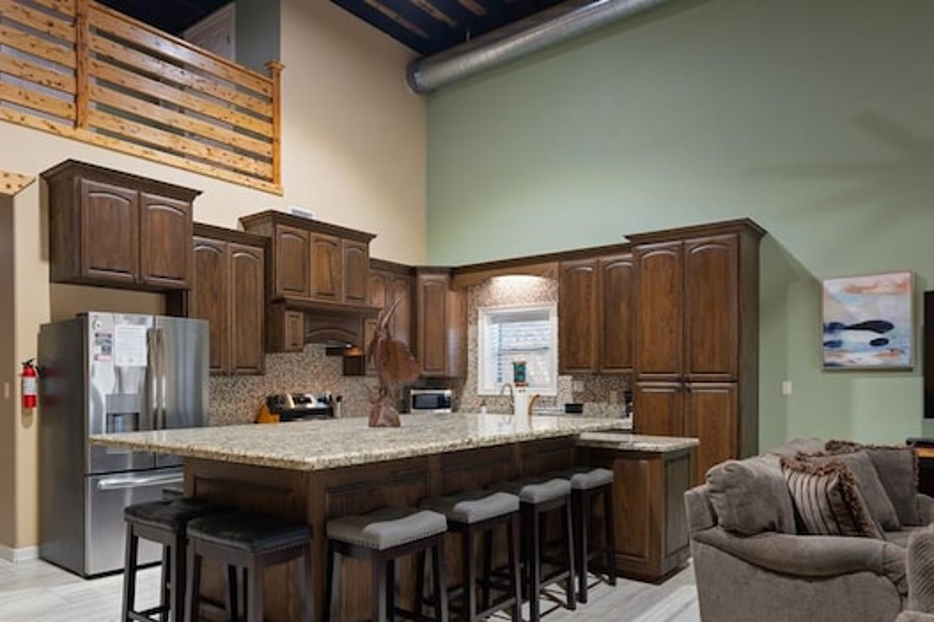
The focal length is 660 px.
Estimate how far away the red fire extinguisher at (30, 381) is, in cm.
462.9
